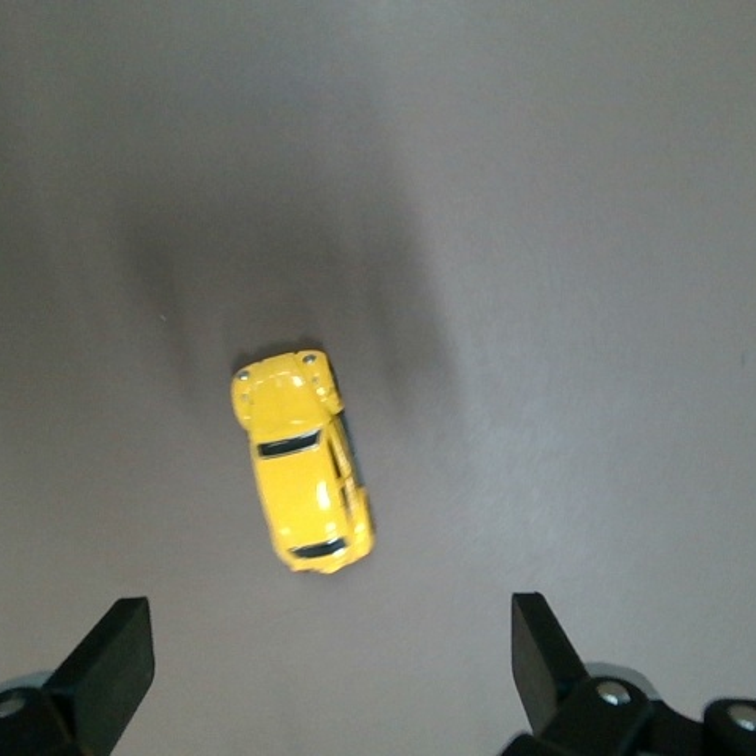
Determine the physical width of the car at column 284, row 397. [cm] around 4.3 centimeters
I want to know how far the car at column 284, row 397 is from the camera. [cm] around 26.2 centimeters
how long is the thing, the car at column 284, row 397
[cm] around 10.0 centimeters
